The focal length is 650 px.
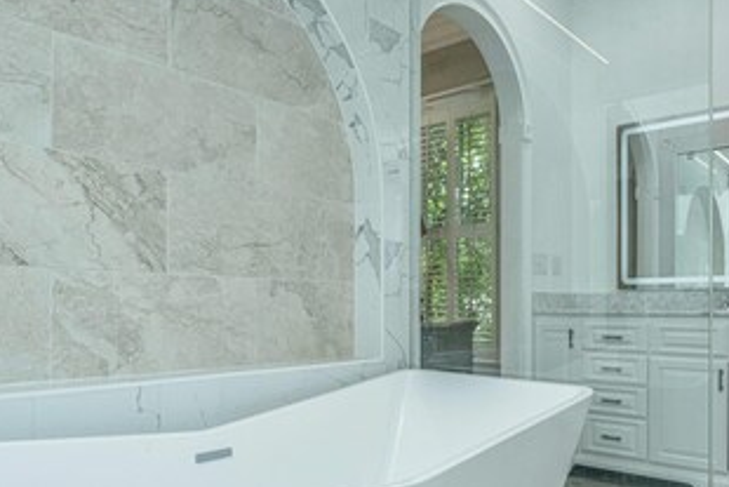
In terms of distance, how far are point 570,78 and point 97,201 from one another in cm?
174

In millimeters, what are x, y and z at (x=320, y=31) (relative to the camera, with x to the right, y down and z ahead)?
(-144, -784, 2536)

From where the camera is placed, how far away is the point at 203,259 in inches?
84.9

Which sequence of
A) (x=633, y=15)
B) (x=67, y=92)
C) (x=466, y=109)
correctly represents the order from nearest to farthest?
1. (x=67, y=92)
2. (x=633, y=15)
3. (x=466, y=109)

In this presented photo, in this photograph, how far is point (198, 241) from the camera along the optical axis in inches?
84.7

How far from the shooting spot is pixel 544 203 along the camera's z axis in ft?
8.45

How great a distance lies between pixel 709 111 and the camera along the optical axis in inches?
83.8

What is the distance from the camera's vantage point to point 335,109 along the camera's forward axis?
259 cm

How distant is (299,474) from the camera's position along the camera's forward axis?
1.95 m

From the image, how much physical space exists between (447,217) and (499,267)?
0.31 m

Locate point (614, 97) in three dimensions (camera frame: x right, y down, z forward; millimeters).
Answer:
(954, -546, 2398)

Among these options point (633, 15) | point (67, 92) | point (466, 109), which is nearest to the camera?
point (67, 92)

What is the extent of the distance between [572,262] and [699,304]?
0.49m

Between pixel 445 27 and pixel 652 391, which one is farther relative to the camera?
pixel 445 27

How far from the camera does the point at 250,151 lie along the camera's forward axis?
231cm

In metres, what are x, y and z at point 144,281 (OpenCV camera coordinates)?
(-0.63, 0.12, 2.01)

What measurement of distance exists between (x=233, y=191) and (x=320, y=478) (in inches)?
38.5

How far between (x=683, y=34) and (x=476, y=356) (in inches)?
55.9

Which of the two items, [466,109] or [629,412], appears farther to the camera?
[466,109]

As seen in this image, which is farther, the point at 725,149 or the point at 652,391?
the point at 725,149

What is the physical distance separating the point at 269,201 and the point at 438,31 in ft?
4.44

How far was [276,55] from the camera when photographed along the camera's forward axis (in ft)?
7.94

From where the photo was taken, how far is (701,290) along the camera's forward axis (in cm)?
217
